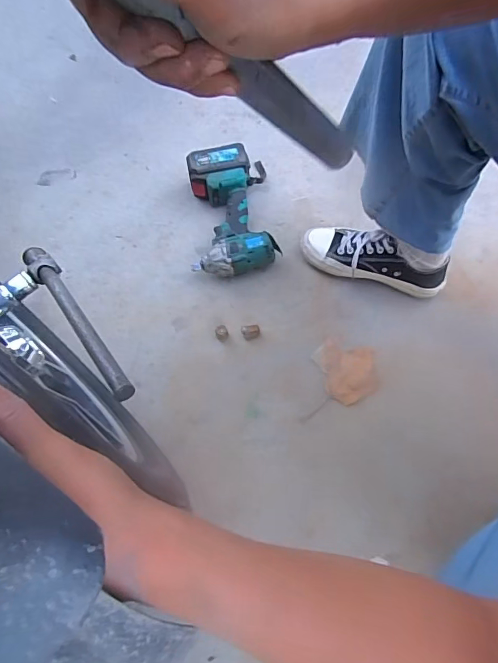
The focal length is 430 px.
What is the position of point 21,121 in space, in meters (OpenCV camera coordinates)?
(-0.492, -0.454, 0.930)

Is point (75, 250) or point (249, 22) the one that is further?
point (75, 250)

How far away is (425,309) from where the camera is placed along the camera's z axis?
748 millimetres

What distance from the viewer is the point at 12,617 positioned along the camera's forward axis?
0.159 m

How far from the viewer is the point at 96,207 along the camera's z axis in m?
0.845

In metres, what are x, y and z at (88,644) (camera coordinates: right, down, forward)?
(-0.075, 0.146, 0.201)

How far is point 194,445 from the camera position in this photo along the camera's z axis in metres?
0.656

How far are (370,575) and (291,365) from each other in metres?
0.456

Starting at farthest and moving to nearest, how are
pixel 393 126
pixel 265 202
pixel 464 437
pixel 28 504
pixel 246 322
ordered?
pixel 265 202, pixel 246 322, pixel 464 437, pixel 393 126, pixel 28 504

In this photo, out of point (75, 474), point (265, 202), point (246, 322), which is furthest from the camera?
point (265, 202)

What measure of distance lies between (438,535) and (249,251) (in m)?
0.514

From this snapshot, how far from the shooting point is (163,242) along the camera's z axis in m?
0.814

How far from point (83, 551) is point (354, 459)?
0.536m

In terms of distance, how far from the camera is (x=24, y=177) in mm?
879

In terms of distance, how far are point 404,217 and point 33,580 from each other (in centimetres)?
61.1

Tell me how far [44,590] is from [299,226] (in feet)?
2.491

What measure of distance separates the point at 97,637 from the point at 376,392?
1.818ft

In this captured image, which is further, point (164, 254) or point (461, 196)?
point (164, 254)

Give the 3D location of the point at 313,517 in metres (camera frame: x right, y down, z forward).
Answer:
(0.092, 0.265, 0.612)

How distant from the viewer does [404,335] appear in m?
0.727

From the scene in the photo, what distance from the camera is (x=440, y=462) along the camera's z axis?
0.637m

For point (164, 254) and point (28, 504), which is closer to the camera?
point (28, 504)

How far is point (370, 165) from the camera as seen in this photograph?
24.73 inches
